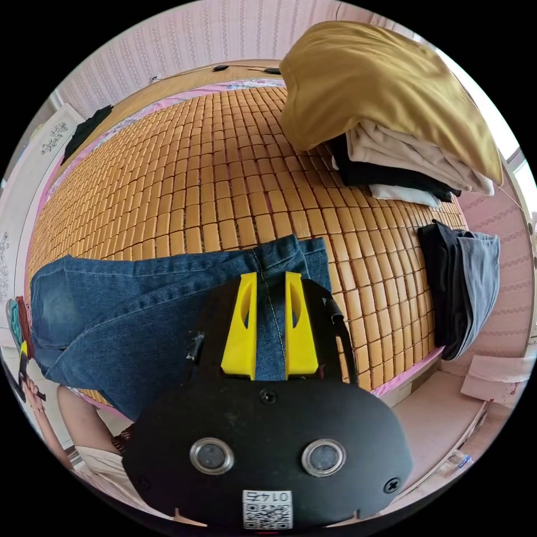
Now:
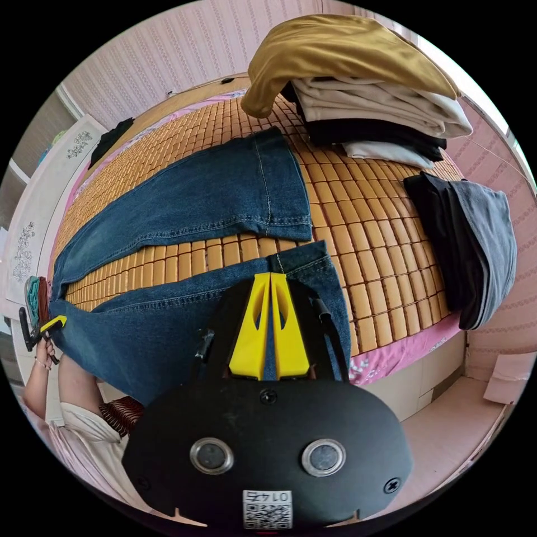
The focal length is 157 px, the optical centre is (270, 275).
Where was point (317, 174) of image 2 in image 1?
[346, 222]
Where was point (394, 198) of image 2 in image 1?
[409, 249]
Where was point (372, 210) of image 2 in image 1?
[392, 265]
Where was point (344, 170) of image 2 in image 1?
[370, 216]
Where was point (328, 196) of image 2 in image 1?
[357, 250]
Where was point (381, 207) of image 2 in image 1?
[399, 262]
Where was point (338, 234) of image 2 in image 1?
[364, 296]
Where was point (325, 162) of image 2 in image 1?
[353, 204]
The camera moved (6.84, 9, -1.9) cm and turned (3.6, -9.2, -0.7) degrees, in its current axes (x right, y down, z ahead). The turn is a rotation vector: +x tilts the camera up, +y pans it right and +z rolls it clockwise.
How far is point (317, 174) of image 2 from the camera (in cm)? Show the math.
In image 1: (346, 222)
Lens distortion: too large to triangulate
Estimated depth ≈ 20.3 cm
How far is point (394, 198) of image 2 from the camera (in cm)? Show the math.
In image 1: (409, 249)
Lens distortion: too large to triangulate
Estimated depth ≈ 18.1 cm
